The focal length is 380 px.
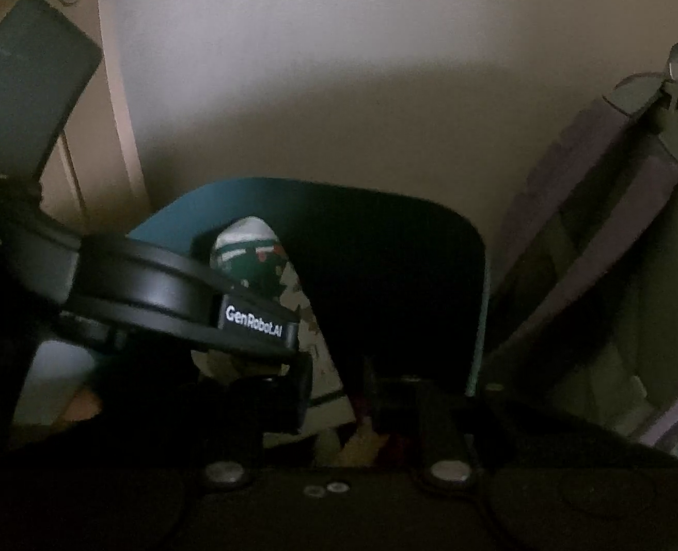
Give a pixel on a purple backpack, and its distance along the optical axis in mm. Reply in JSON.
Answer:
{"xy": [657, 250], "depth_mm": 182}

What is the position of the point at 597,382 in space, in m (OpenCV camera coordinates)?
(0.188, 0.079, 0.223)

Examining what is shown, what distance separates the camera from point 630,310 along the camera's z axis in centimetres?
20.3

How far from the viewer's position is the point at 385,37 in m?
0.379

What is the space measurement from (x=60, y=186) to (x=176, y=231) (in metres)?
0.477

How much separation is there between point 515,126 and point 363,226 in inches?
10.08

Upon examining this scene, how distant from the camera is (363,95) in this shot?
432mm

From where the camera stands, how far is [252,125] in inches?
19.81

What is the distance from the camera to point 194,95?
19.60 inches

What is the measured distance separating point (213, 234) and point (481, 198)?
1.096 feet

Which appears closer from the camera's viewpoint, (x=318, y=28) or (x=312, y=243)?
(x=312, y=243)

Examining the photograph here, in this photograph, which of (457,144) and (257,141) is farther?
(257,141)

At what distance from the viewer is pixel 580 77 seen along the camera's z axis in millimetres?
321

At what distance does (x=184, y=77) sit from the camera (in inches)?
19.04

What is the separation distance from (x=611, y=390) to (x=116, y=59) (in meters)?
0.684

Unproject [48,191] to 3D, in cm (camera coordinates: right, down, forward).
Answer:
(-53.9, -15.2, 53.9)

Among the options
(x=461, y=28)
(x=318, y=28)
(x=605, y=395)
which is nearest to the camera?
(x=605, y=395)

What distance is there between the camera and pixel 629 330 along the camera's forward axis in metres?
0.201
